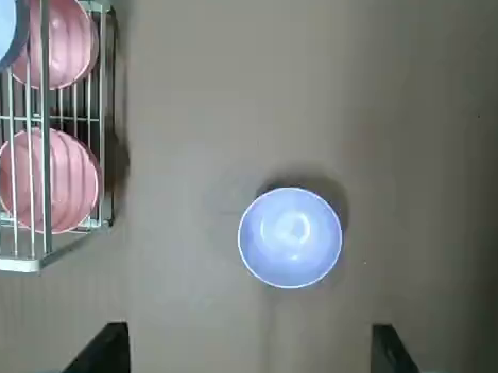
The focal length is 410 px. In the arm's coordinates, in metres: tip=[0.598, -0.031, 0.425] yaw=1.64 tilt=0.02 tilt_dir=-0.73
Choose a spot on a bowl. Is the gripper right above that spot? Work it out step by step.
Bowl: at (290, 236)
Spot straight below the gripper: (278, 193)
Gap right in the picture ≈ 0.017 m
Gap up in the picture ≈ -0.065 m
Picture right, in the arm's axes = (cos(yaw), sin(yaw)) = (cos(1.64), sin(1.64)) = (-0.069, 0.998)
Picture up, in the arm's axes = (-sin(yaw), cos(yaw)) = (-0.998, -0.069)
Move = gap right · picture right + gap up · picture up = 0.017 · (-0.069, 0.998) + (-0.065) · (-0.998, -0.069) = (0.064, 0.021) m
New position = tip + move = (0.598, -0.031) + (0.064, 0.021) = (0.662, -0.010) m
Distance to move = √(0.064² + 0.021²) = 0.067 m
Lined up (within 0.02 m)? 0.067 ≥ 0.02, so no
